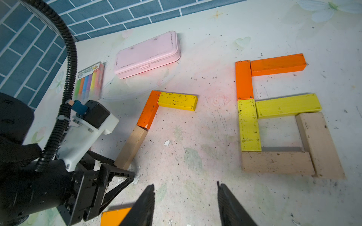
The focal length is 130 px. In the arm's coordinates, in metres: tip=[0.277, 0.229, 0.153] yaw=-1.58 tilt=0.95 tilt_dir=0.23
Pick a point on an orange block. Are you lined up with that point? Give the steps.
Orange block: at (150, 109)
Going straight down, the gripper lands at: (209, 186)
Gap right in the image ≈ -0.121 m
Gap up in the image ≈ 0.149 m
Image right, in the arm's axes = (cos(yaw), sin(yaw)) = (cos(-1.58), sin(-1.58)) = (-0.009, -1.000)
Image up, in the arm's axes = (-sin(yaw), cos(yaw)) = (1.000, -0.009)
Move = gap right × image right + gap up × image up = -0.121 × (-0.009, -1.000) + 0.149 × (1.000, -0.009) = (0.150, 0.120) m
Target = tip + move = (0.277, 0.229) + (0.150, 0.120) = (0.427, 0.349) m
Length of the move = √(0.150² + 0.120²) = 0.192 m
Lined up (within 0.02 m)? 0.192 ≥ 0.02, so no
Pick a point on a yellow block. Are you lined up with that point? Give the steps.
Yellow block: at (178, 102)
Going straight down, the gripper lands at: (209, 186)
Gap right in the image ≈ -0.054 m
Gap up in the image ≈ 0.156 m
Image right, in the arm's axes = (cos(yaw), sin(yaw)) = (cos(-1.58), sin(-1.58)) = (-0.009, -1.000)
Image up, in the arm's axes = (-sin(yaw), cos(yaw)) = (1.000, -0.009)
Move = gap right × image right + gap up × image up = -0.054 × (-0.009, -1.000) + 0.156 × (1.000, -0.009) = (0.156, 0.053) m
Target = tip + move = (0.277, 0.229) + (0.156, 0.053) = (0.433, 0.282) m
Length of the move = √(0.156² + 0.053²) = 0.165 m
Lined up (within 0.02 m)? 0.165 ≥ 0.02, so no
